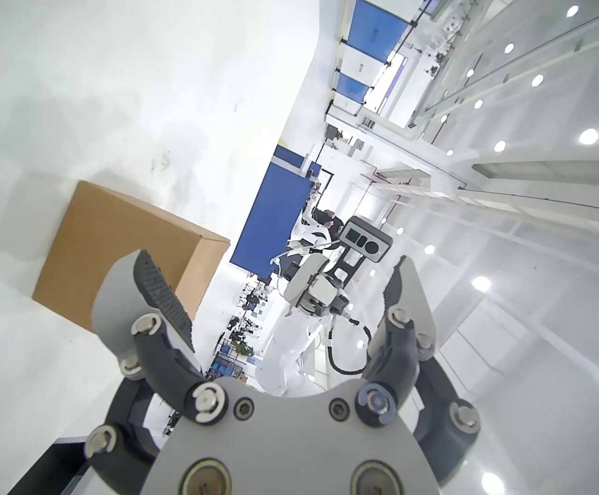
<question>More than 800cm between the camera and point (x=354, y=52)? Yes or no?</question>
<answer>no</answer>
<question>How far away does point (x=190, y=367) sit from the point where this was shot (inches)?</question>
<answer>2.9in</answer>
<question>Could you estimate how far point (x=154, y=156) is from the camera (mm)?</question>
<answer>180mm</answer>
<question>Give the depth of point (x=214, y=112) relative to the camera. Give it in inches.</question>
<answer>9.1in</answer>
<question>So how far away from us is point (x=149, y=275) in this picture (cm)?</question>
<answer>8.7cm</answer>
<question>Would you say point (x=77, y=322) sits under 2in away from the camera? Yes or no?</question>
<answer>no</answer>
